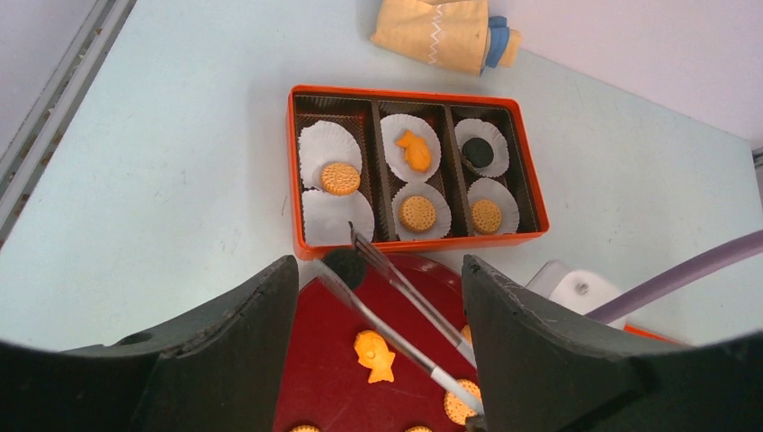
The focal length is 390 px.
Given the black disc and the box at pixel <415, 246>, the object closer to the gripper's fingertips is the box.
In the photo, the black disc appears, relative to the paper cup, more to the right.
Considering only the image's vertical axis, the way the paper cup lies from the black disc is down.
